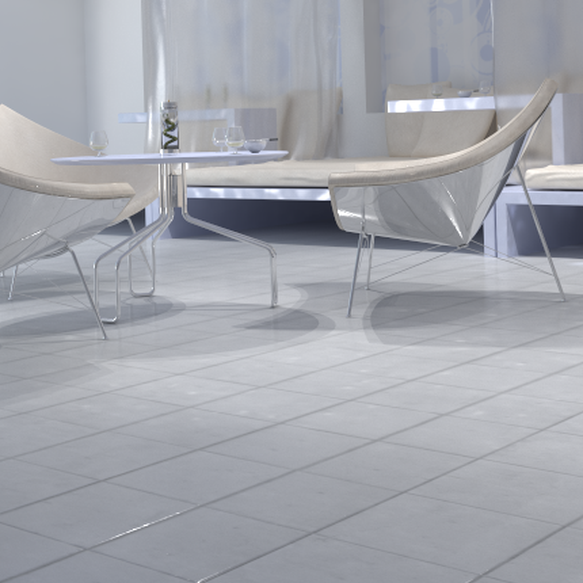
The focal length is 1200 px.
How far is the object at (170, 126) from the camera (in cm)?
422.2
